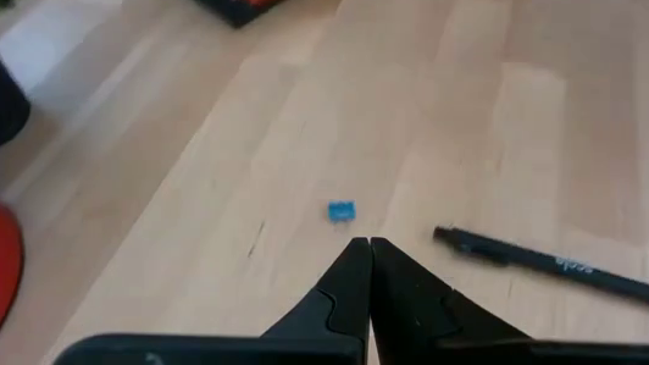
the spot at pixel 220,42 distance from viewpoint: 32 cm
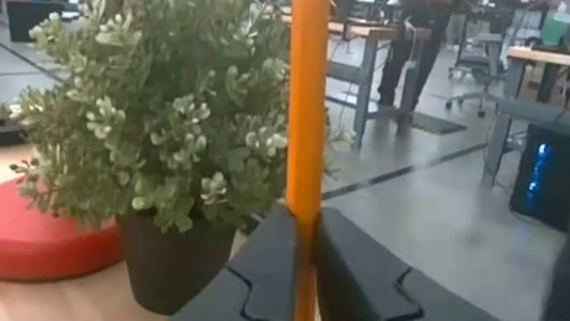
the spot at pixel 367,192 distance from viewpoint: 249 cm
